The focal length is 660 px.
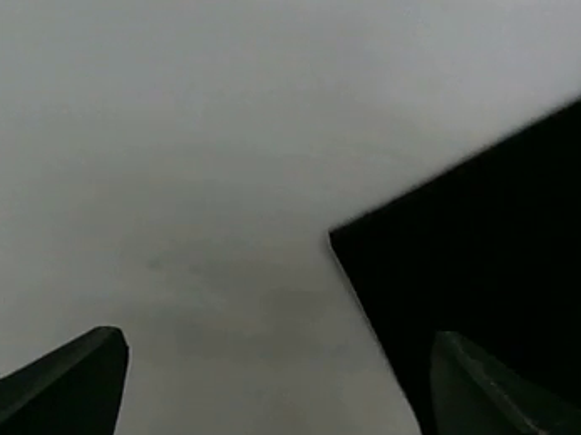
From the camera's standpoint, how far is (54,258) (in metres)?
0.25

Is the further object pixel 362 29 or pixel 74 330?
pixel 74 330

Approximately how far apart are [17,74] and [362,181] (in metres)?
0.12

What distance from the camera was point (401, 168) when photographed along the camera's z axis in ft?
0.74

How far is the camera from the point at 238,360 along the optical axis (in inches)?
9.93

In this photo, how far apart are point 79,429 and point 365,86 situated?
0.15m

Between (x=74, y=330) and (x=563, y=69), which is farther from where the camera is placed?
(x=74, y=330)

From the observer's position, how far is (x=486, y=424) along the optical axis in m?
0.10

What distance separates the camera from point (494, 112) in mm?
219

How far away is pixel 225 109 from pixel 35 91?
6.7 centimetres

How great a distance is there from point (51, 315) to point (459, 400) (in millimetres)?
185

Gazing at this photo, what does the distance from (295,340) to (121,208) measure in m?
0.08

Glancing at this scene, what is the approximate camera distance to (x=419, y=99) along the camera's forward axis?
22.1 centimetres

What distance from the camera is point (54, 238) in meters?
0.25

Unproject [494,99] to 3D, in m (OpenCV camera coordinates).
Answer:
(0.067, -0.039, 0.218)

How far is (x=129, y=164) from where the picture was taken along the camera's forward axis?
0.24 metres

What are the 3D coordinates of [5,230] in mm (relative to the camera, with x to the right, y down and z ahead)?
(-107, 5, 247)

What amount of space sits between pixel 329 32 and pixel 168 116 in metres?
0.06

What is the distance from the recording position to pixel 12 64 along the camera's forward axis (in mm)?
230

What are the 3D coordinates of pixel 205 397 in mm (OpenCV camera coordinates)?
(-34, 72, 258)
